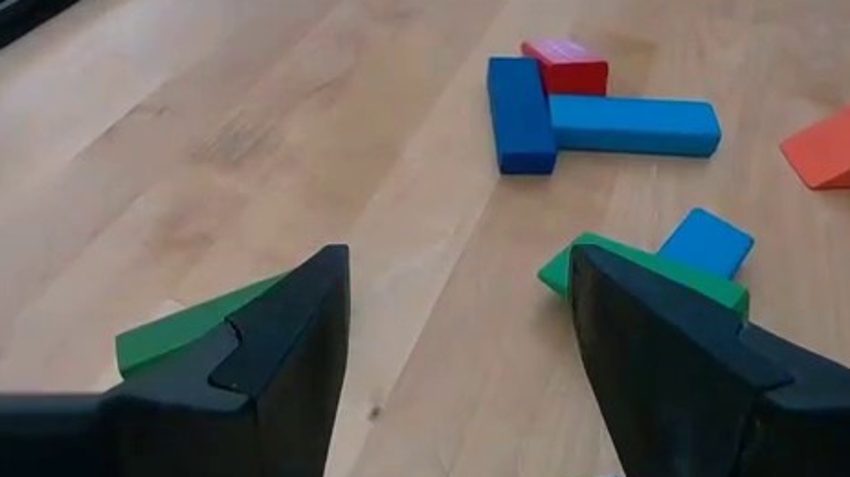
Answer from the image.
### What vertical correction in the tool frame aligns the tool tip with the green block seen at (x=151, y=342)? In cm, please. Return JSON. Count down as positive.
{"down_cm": 5.8}

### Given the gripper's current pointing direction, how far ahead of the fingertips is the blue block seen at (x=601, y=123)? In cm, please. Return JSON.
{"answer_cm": 16.6}

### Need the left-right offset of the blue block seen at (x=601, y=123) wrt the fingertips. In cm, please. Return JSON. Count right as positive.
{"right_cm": 8.1}

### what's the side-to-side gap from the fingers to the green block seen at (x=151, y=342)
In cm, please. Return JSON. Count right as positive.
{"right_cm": -8.9}

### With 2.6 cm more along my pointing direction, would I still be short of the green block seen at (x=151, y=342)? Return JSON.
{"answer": true}

